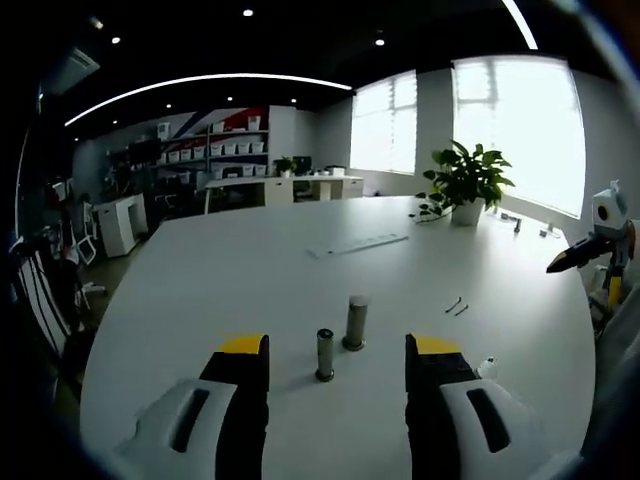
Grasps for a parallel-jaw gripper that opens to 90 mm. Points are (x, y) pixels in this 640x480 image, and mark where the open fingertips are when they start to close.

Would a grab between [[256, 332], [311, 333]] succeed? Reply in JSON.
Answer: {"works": false, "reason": "misses"}

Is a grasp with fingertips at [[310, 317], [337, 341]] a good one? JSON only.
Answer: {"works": false, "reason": "finger_hits_object"}

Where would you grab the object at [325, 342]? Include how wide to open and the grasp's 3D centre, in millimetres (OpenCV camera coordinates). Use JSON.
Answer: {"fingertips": [[297, 353], [351, 357]], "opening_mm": 49, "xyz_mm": [-9, 101, 172]}

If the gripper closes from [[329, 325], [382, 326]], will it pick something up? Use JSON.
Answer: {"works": true}

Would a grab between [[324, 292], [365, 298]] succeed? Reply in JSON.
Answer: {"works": false, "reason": "misses"}

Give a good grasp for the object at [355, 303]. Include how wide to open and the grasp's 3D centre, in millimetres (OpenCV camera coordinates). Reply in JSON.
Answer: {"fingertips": [[341, 313], [372, 332]], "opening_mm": 44, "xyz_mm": [23, 84, 214]}

